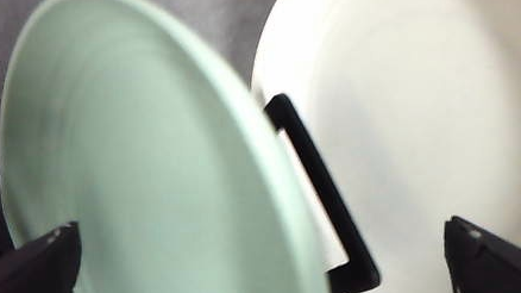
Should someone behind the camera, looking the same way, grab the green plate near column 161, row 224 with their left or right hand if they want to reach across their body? Right
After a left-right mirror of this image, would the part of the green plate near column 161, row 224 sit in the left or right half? Right
